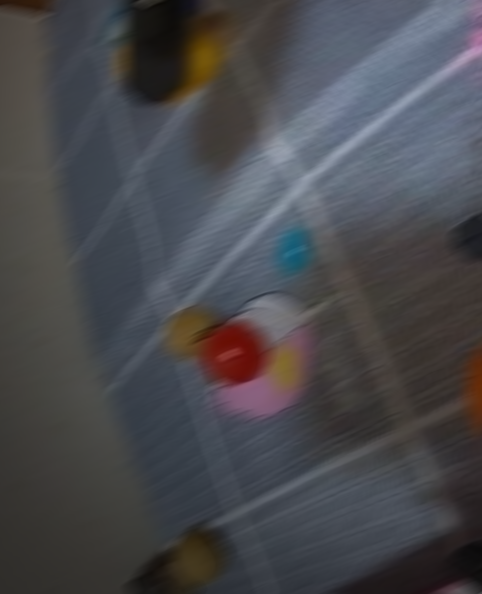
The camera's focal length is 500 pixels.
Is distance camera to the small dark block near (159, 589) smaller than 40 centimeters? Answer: Yes
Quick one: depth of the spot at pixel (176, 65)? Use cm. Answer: Approximately 13.9 centimeters
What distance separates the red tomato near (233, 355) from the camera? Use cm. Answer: Approximately 20.0 centimeters
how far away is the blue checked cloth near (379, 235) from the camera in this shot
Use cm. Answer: Approximately 17.3 centimeters
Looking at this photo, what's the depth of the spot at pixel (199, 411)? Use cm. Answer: Approximately 24.7 centimeters
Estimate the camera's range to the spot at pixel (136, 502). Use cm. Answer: Approximately 28.9 centimeters
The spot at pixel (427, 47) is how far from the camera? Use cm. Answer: Approximately 16.2 centimeters
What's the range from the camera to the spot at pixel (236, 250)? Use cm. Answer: Approximately 23.2 centimeters
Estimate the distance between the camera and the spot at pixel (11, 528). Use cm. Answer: Approximately 23.6 centimeters
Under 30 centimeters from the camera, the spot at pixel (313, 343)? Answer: Yes
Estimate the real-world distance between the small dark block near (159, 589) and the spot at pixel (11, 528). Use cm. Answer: Approximately 9.1 centimeters
